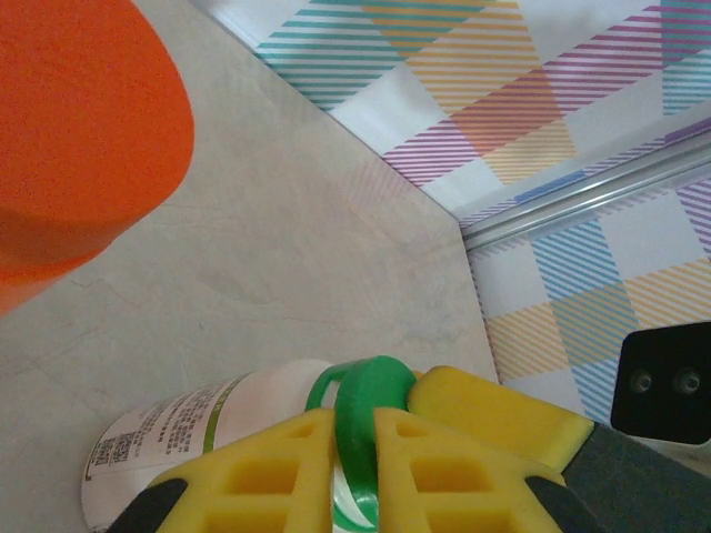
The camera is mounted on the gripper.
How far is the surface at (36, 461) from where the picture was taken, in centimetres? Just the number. 13.2
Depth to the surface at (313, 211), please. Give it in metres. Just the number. 0.309
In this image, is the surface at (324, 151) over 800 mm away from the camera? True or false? false
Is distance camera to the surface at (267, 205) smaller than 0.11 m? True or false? false
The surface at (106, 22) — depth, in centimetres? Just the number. 6.9
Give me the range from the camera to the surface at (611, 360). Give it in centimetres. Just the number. 52.0
